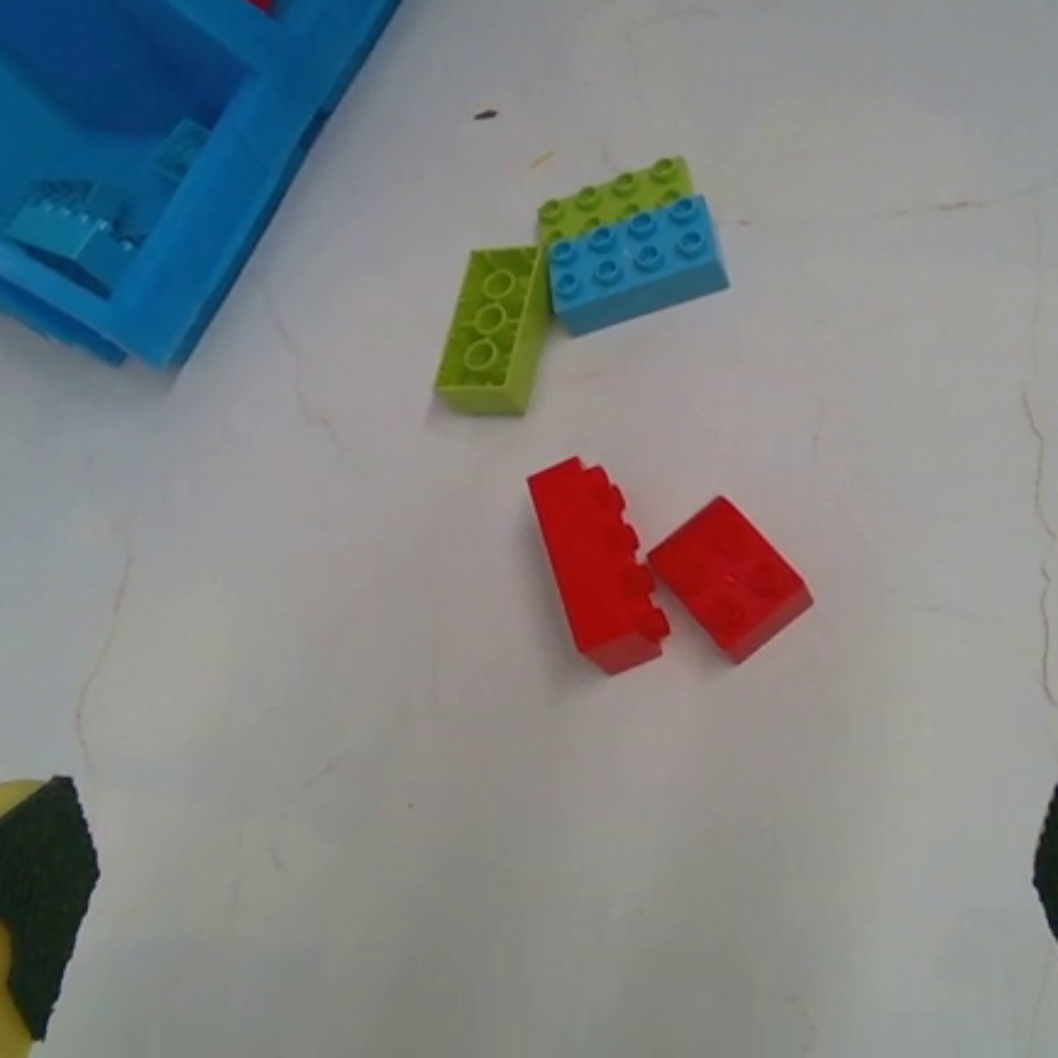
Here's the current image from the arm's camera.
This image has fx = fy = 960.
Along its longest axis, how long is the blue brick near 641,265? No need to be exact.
6 cm.
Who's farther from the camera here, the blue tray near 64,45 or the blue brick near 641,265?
The blue tray.
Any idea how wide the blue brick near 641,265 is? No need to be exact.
3 cm.
